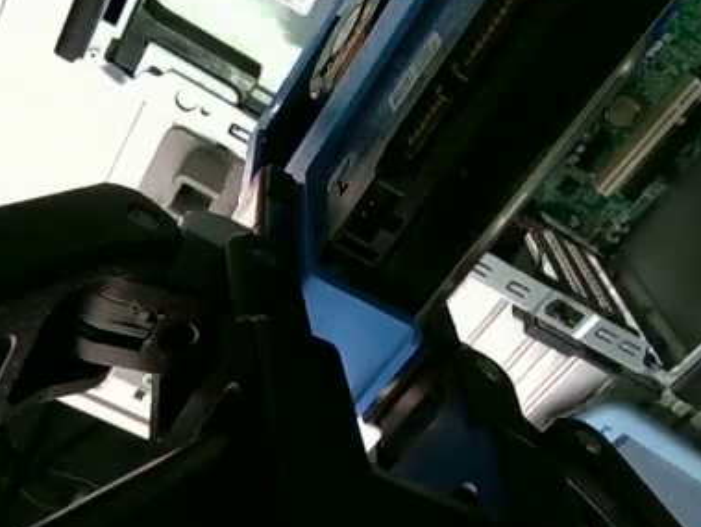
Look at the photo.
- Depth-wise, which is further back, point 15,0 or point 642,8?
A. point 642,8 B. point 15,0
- B.
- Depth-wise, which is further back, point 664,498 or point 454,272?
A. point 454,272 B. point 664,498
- B.
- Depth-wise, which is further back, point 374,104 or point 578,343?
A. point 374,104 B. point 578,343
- B.
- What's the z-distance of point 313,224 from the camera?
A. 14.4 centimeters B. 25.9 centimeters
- A.
